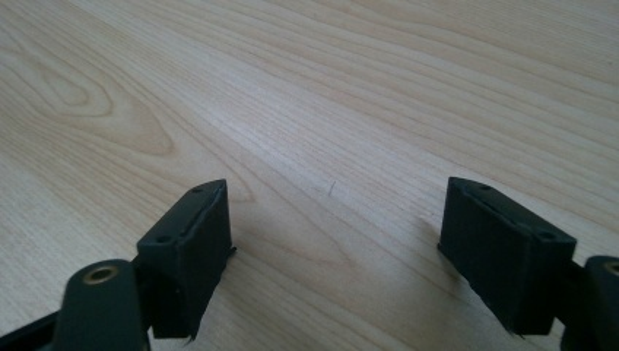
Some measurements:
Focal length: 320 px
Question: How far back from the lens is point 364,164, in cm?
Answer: 12.2 cm.

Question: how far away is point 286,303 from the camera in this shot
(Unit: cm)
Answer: 9.7 cm.

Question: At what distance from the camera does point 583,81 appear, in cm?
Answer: 14.4 cm.

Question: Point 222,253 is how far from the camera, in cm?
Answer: 8.8 cm.

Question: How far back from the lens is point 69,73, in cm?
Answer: 14.6 cm.

